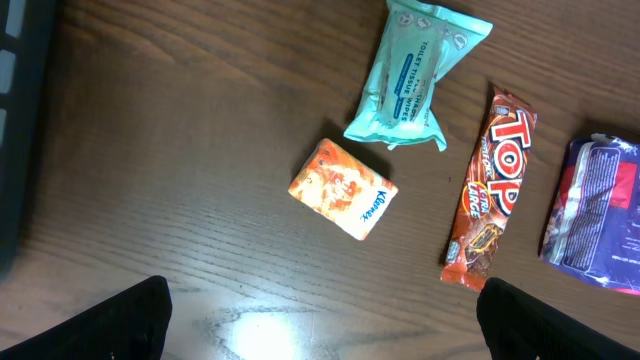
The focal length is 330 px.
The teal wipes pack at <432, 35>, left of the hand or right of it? right
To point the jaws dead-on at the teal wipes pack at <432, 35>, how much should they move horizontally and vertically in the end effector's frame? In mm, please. 83 to the right, then 64 up
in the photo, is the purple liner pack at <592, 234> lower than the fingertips no
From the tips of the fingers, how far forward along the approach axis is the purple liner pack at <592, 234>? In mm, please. 162
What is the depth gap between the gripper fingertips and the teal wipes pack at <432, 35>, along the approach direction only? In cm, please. 19.5
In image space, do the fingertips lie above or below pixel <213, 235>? below
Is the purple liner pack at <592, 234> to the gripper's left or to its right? right
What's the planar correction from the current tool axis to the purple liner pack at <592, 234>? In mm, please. 236 to the right, then 93 down
